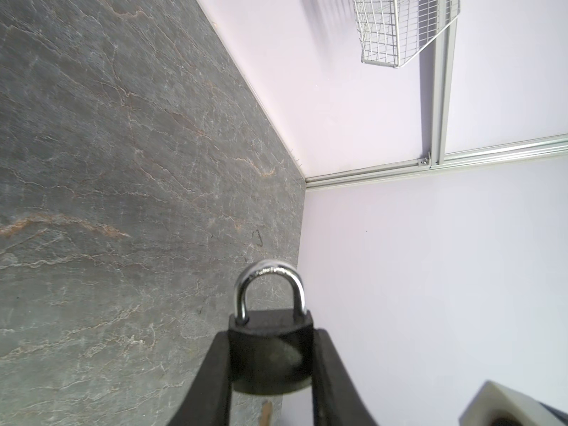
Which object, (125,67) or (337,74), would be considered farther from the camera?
(337,74)

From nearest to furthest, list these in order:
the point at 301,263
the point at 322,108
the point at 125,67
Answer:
1. the point at 125,67
2. the point at 322,108
3. the point at 301,263

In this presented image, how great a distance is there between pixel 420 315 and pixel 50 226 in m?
0.72

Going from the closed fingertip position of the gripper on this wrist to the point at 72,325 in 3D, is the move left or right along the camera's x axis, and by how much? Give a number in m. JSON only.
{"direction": "left", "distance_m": 0.202}

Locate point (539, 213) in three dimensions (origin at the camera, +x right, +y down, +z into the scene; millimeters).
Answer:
(592, 0, 603)

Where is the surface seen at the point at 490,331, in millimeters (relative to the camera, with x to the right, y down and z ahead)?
(442, 240, 555)

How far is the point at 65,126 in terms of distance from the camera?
22.8 cm

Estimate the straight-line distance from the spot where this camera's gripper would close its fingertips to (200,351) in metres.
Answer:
0.34

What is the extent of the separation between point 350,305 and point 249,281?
2.142 ft

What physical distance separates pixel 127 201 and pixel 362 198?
2.230ft

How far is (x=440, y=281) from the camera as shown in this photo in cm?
62.5

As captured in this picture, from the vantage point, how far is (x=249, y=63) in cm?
54.2

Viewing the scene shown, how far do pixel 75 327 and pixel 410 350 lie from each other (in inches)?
25.77

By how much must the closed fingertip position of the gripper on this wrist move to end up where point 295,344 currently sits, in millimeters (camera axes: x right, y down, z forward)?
(12, -5, -7)

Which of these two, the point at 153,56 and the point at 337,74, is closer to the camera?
the point at 153,56

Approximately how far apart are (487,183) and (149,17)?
82.6 cm

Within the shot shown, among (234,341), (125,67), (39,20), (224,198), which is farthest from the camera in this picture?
(224,198)

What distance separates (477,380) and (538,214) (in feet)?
1.25

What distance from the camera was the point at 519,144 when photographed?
0.65 metres

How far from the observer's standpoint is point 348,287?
0.70 metres

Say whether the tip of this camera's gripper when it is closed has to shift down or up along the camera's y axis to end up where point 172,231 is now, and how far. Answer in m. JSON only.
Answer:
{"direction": "up", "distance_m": 0.025}

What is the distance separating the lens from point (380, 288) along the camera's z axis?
0.67m

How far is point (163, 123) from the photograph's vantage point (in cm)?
33.4

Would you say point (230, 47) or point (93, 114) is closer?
point (93, 114)

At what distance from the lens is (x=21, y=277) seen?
0.631 ft

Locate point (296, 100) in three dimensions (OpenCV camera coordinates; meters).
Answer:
(0.031, -0.273, 0.619)

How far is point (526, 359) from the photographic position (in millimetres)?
519
